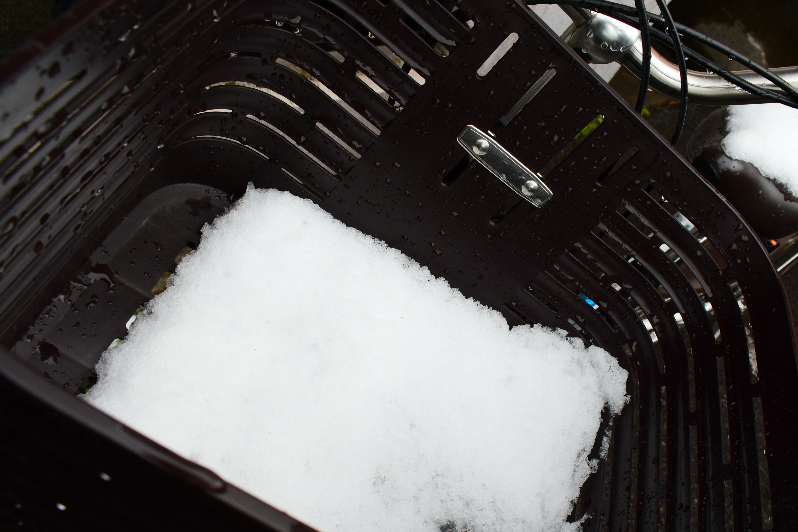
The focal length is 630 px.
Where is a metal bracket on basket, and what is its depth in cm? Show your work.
Pixel: (504, 165)
Edges: (462, 130), (547, 201)
Size in pixels = sqrt((547 - 462)^2 + (201 - 130)^2) = 111 px
True size ≈ 7.4 cm
Distance = focal length * true size / size in pixels = 630 * 7.4 / 111 = 42.0 cm
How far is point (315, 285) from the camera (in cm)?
49.7
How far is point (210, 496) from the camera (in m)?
0.218
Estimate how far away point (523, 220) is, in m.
0.456
